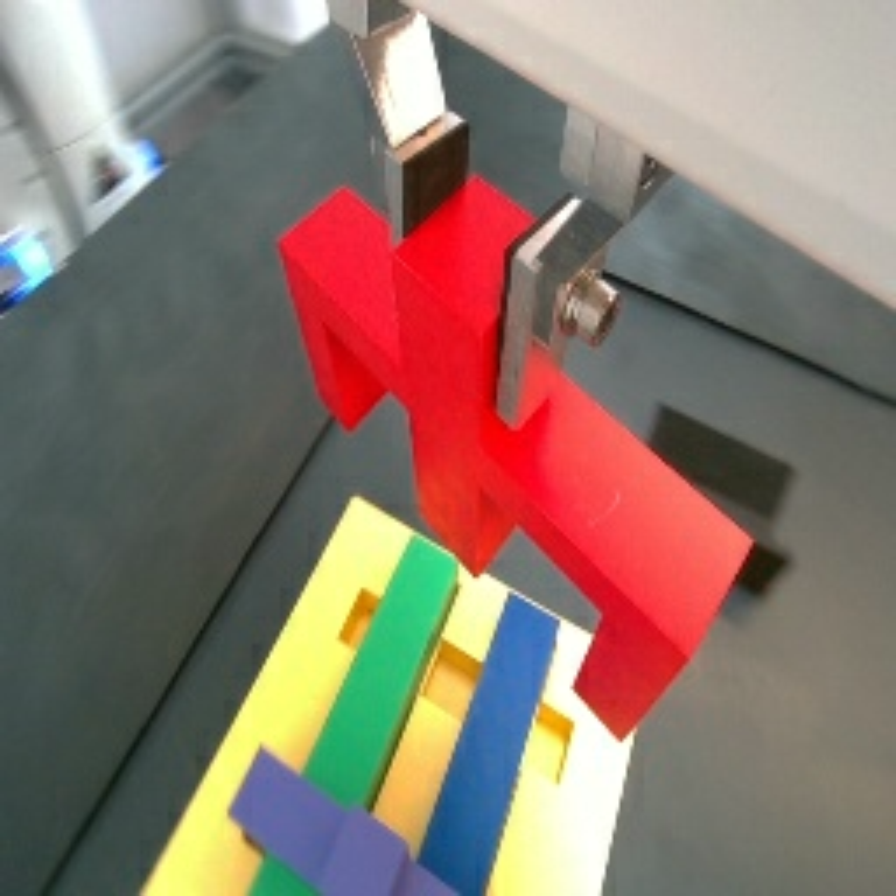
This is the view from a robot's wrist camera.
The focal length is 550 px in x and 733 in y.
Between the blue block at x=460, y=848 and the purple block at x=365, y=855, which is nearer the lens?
purple block

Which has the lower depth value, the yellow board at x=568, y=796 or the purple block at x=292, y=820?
purple block

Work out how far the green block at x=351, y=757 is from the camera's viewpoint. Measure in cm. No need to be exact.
31

